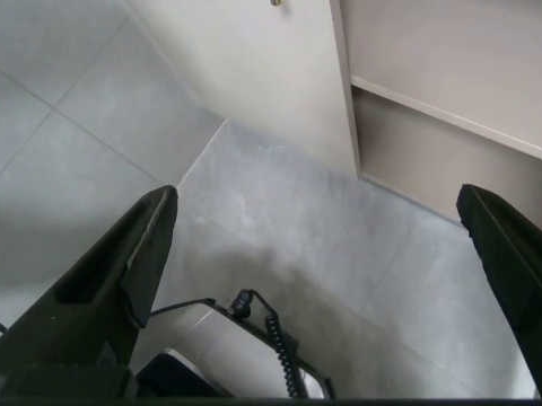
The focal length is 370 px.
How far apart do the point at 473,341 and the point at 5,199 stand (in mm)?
889

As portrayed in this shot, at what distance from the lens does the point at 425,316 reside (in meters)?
0.736

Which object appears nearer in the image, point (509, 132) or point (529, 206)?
point (509, 132)

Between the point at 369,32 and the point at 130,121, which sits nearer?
the point at 369,32

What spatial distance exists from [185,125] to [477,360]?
796 mm

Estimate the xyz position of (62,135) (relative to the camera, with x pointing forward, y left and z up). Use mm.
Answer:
(667, 364, 118)

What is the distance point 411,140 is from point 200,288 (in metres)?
0.580

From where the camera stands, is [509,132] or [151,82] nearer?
[509,132]

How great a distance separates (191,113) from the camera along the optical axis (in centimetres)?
87.9

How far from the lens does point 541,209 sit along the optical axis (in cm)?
63.0

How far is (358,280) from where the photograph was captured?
2.605 feet

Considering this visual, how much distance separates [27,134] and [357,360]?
28.67 inches

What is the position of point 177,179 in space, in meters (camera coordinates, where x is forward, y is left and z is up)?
(0.937, 0.231, 0.058)

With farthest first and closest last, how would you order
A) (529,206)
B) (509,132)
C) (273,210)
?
(273,210) → (529,206) → (509,132)

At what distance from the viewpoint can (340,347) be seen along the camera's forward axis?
760 mm

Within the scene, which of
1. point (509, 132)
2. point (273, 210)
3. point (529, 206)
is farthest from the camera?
point (273, 210)

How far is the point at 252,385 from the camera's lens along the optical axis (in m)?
0.582

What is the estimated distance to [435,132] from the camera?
727 millimetres

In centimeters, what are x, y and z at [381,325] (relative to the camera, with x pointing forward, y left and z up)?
(75.4, -22.9, -25.5)

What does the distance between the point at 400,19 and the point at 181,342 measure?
1.981 feet

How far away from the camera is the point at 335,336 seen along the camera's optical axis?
0.769 m

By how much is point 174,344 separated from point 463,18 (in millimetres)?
657

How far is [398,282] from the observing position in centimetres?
77.1
